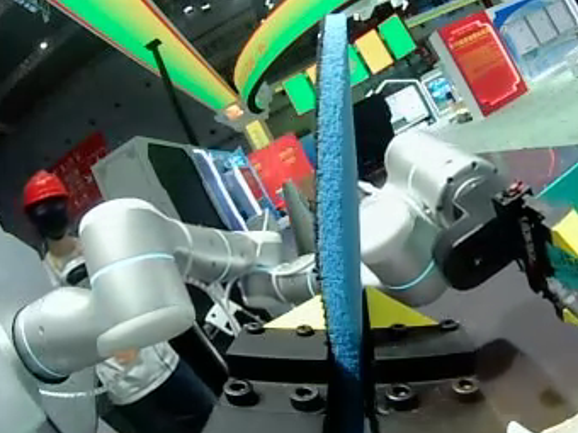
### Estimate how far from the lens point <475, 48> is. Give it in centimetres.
623.1 cm

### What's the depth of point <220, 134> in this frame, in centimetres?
865.4 cm

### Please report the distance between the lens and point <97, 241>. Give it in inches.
16.0 in

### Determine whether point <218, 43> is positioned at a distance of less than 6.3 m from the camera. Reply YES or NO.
NO

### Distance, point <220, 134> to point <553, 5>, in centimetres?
841.3 cm

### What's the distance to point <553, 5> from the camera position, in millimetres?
5112 mm

